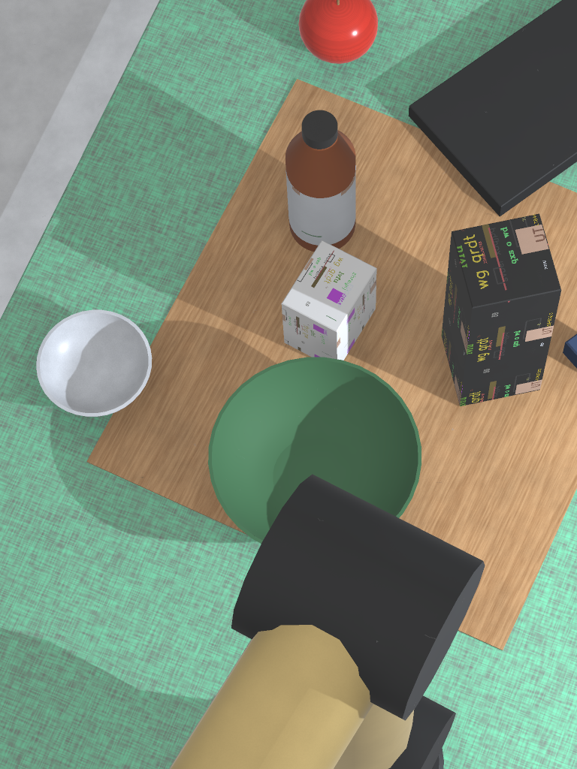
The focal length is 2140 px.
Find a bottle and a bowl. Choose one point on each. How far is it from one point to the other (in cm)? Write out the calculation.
Bottle: at (321, 183), depth ≈ 180.7 cm
Bowl: at (94, 363), depth ≈ 188.7 cm
Gap in the image plane ≈ 24.9 cm
Depth gap = 188.7 − 180.7 = 8.0 cm
Total distance = √(gap in the image plane² + depth gap²) = √(24.9² + 8.0²) = 26.2 cm
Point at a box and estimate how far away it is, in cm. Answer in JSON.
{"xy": [499, 309], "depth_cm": 168.6}
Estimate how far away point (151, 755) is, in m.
1.76
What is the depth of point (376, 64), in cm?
200.0
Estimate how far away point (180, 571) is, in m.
1.82
